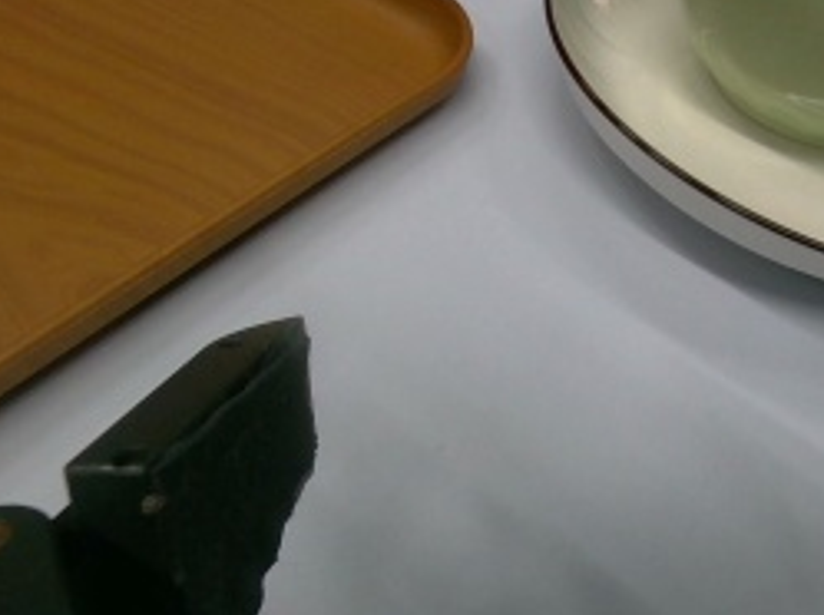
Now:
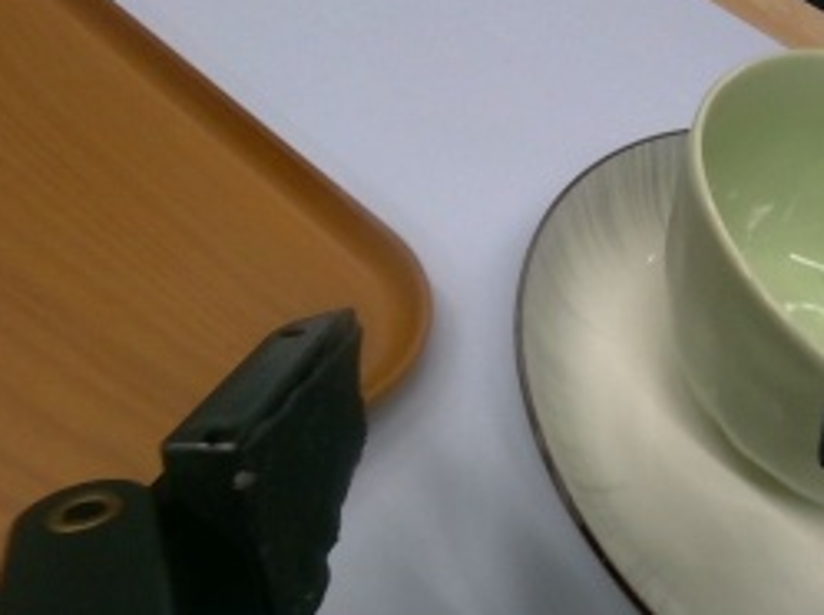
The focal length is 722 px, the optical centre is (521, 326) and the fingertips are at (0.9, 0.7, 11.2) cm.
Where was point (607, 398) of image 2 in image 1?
[639, 101]
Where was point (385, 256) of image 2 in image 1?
[425, 3]
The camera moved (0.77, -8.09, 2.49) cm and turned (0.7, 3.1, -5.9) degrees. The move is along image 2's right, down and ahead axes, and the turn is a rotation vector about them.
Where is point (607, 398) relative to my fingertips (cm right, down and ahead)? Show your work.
In image 1: (639, 101)
Lens distortion: small
Without the rotation = (639, 101) rotated by (-0.7, -3.1, 5.9) degrees = (621, 124)
Shift in y = 124 - 398 = -274 px
Pixels from centre = 124 - 326 = -202 px
Depth = (focal length · move down - pixels from centre · move ahead) / shift = (722 · (-8.09) - (-202) · 2.49) / (-274) = (-5840.98 - (-502.98)) / (-274) = -5338 / (-274) = 19.5 cm
Right of the camera = (x - centre x) · depth / focal length = (607 - 521) · 19.5 / 722 = 2.3 cm
Down from the camera = (y - centre y) · depth / focal length = (398 - 326) · 19.5 / 722 = 1.9 cm
Offset = (right, down, depth) - fingertips = (2.3, 1.9, 19.5) - (0.9, 0.7, 11.2) = (1.4, 1.2, 8.3) cm
Between the fingers? no
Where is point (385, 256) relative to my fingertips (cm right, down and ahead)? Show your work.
In image 1: (425, 3)
Lens distortion: small
Without the rotation = (425, 3) rotated by (-0.7, -3.1, 5.9) degrees = (419, 1)
Shift in y = 1 - 256 = -255 px
Pixels from centre = 1 - 326 = -325 px
Depth = (focal length · move down - pixels from centre · move ahead) / shift = (722 · (-8.09) - (-325) · 2.49) / (-255) = (-5840.98 - (-809.25)) / (-255) = -5031.73 / (-255) = 19.7 cm
Right of the camera = (x - centre x) · depth / focal length = (385 - 521) · 19.7 / 722 = -3.7 cm
Down from the camera = (y - centre y) · depth / focal length = (256 - 326) · 19.7 / 722 = -1.9 cm
Offset = (right, down, depth) - fingertips = (-3.7, -1.9, 19.7) - (0.9, 0.7, 11.2) = (-4.6, -2.6, 8.5) cm
Between the fingers? no
